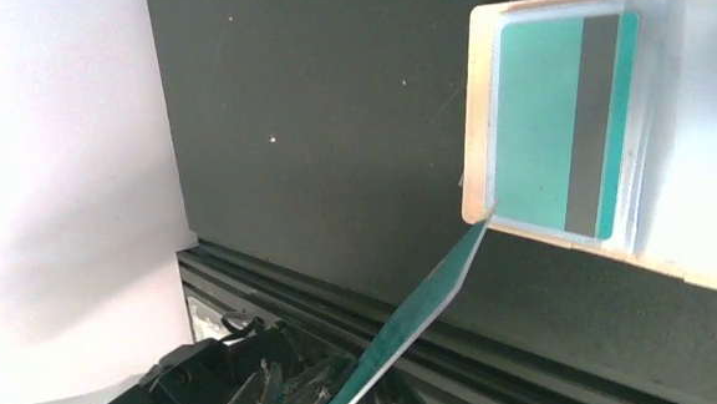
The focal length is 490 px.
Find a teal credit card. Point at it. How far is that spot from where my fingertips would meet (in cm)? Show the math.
Where the fingertips would meet: at (327, 394), depth: about 9.6 cm
Teal credit card: at (565, 70), depth: about 19.3 cm
Ahead = object depth - fingertip depth = 19.3 - 9.6 = 9.7 cm
Right of the fingertips: about 9.8 cm
Down from the fingertips: about -9.5 cm
Total distance = sqrt(ahead^2 + right^2 + down^2) = sqrt(9.7^2 + 9.8^2 + (-9.5)^2) = 16.7 cm
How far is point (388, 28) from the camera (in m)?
0.276
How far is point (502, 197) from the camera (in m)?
0.232
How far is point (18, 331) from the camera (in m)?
0.588
